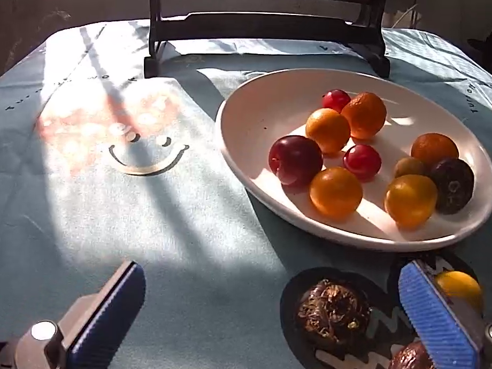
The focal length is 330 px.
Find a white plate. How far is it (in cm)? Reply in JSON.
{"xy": [272, 105], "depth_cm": 33.5}
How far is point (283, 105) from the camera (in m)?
0.341
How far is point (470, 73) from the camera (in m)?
0.514
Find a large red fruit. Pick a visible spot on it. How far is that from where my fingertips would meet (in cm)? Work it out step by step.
Where the fingertips would meet: pixel (270, 256), depth ≈ 13.1 cm
Large red fruit: pixel (296, 161), depth ≈ 23.4 cm
Forward = object depth - fingertip depth = 23.4 - 13.1 = 10.3 cm
Right of the fingertips ≈ 1.8 cm
Down from the fingertips ≈ -4.2 cm
Straight-line distance = √(forward² + right² + down²) = √(10.3² + 1.8² + (-4.2)²) = 11.3 cm
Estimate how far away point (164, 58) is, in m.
0.448
